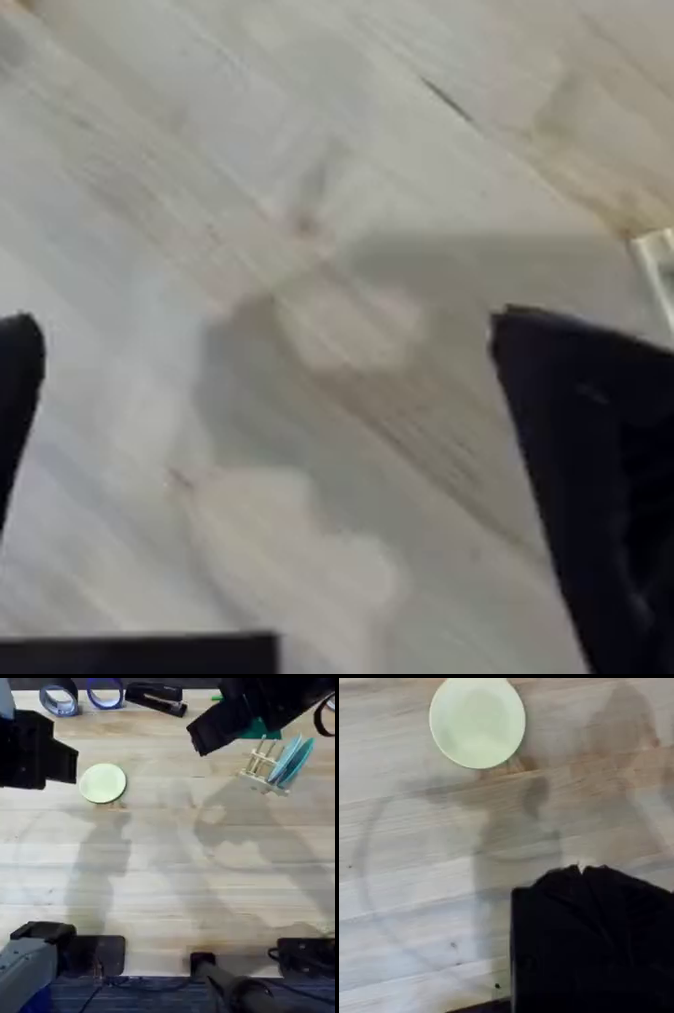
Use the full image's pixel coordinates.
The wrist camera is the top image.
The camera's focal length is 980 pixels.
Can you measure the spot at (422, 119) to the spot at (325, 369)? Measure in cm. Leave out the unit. 12.1
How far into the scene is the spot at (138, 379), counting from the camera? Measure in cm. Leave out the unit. 45.1
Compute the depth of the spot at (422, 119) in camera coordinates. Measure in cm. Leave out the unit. 43.9
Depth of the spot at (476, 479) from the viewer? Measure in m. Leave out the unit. 0.452
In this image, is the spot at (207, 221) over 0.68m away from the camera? No.
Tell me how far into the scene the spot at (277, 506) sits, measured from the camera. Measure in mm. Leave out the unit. 455
